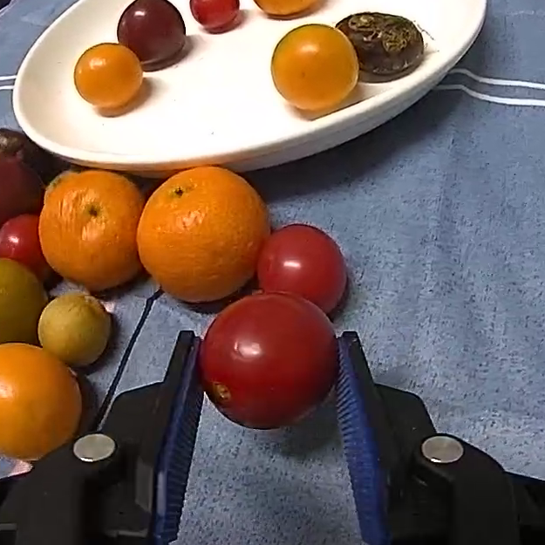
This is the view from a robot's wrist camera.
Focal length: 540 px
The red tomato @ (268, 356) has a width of 0.029 meters.
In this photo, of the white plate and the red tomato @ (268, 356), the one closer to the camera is the red tomato.
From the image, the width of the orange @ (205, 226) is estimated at 0.040 meters.
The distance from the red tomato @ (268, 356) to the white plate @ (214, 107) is 0.170 meters.
